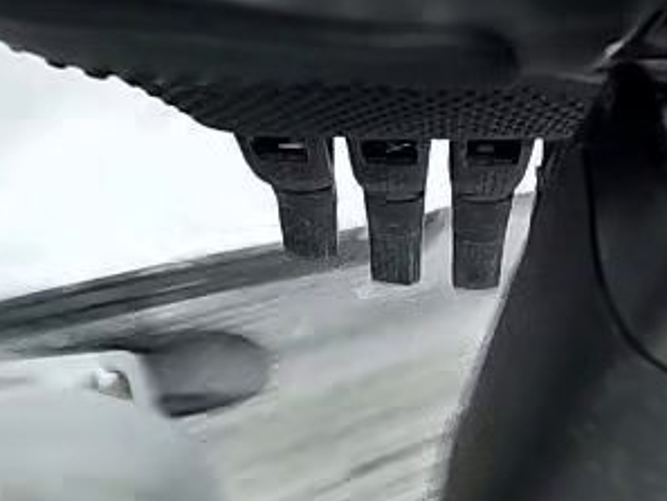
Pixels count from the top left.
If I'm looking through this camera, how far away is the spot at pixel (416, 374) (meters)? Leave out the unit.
0.645
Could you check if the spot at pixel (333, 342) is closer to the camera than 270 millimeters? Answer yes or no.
no
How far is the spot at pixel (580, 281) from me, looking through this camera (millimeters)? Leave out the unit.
59
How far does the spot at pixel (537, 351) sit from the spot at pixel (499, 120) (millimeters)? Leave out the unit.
30
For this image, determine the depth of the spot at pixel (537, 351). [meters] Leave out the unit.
0.065
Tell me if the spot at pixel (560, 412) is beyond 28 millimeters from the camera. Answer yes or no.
yes
